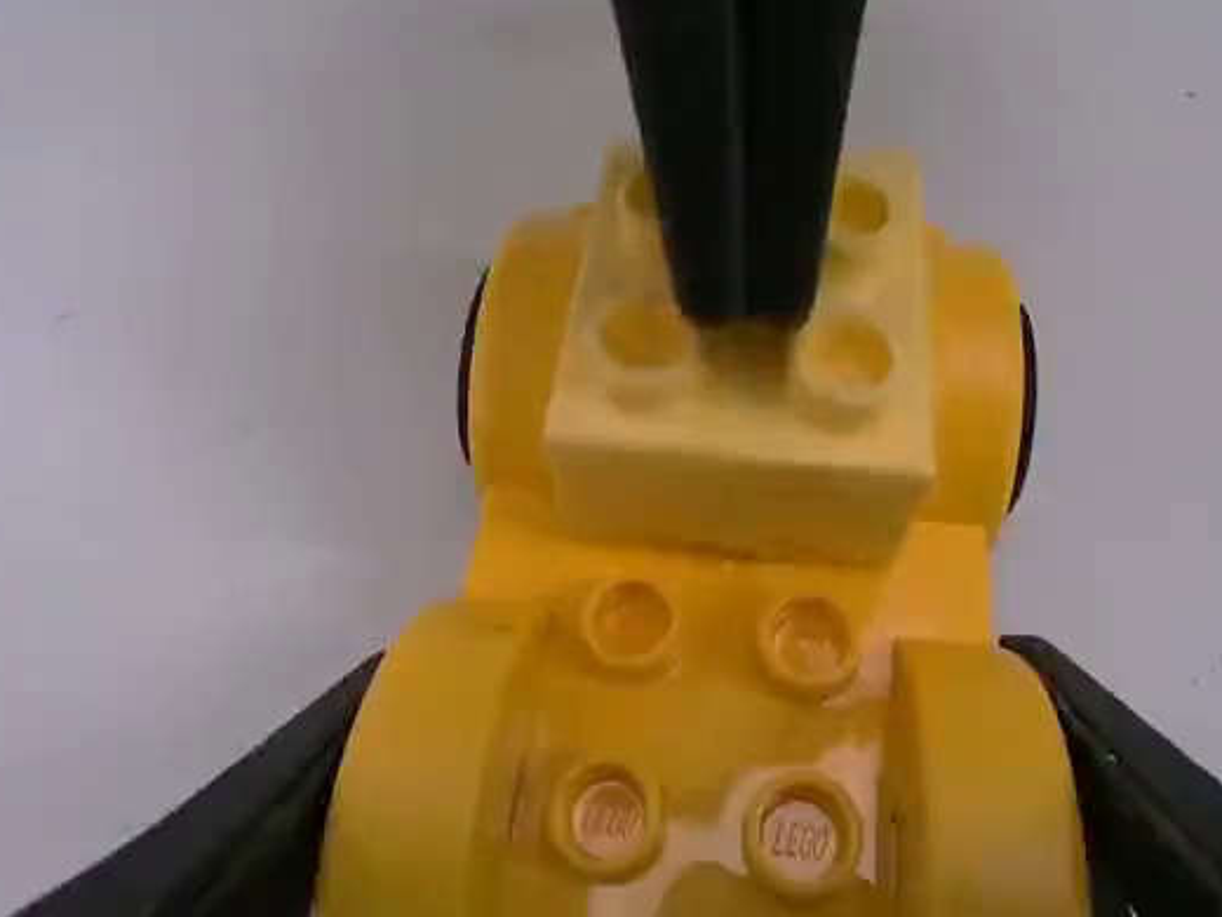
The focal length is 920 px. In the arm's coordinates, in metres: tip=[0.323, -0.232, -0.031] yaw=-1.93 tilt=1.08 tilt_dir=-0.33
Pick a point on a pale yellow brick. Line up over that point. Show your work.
Pale yellow brick: pixel (741, 483)
Spot straight below the gripper: (706, 694)
Gap right in the picture ~ 0.005 m
Gap up in the picture ~ 0.009 m
Picture right, in the arm's axes = (cos(yaw), sin(yaw)) = (cos(-1.93), sin(-1.93)) = (-0.352, -0.936)
Picture up, in the arm's axes = (-sin(yaw), cos(yaw)) = (0.936, -0.352)
Move = gap right * picture right + gap up * picture up = 0.005 * (-0.352, -0.936) + 0.009 * (0.936, -0.352) = (0.007, -0.008) m
New position = tip + move = (0.323, -0.232) + (0.007, -0.008) = (0.330, -0.240) m
Length of the move = sqrt(0.007**2 + (-0.008)**2) = 0.011 m
Lined up to begin with (within 0.02 m)? 0.011 < 0.02, so yes
